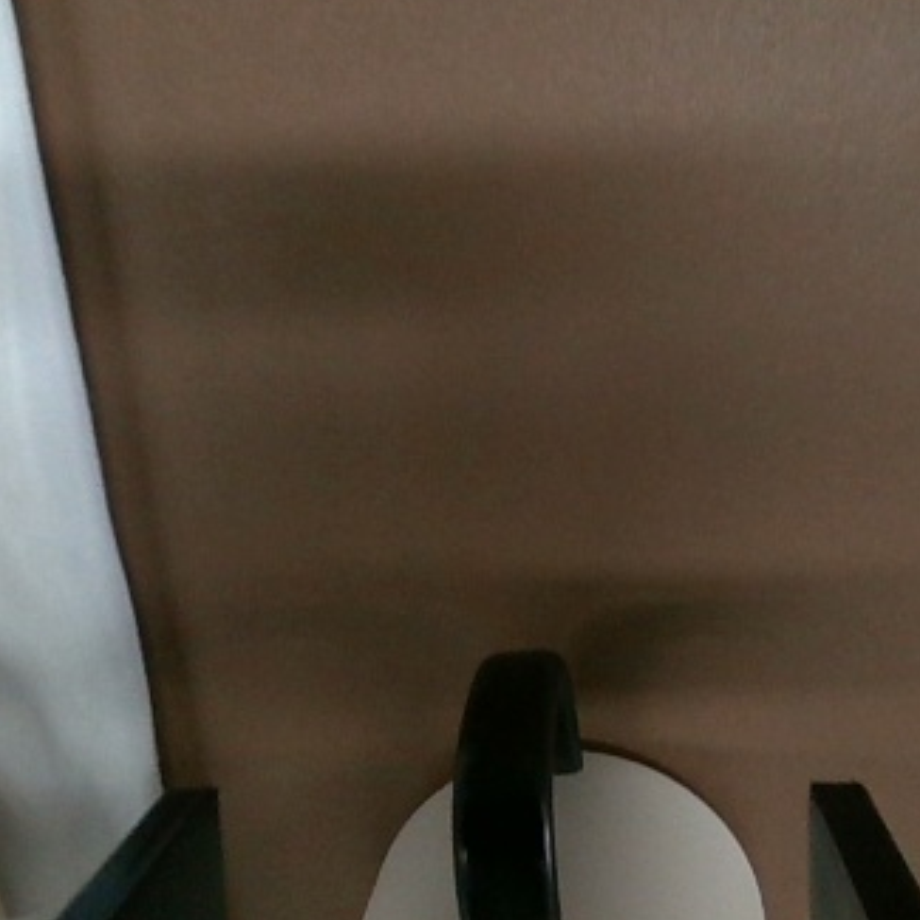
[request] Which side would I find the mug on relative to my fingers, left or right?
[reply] right
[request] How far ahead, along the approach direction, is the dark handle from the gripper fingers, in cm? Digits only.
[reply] 0.7
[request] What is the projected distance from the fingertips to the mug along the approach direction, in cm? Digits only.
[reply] 2.5
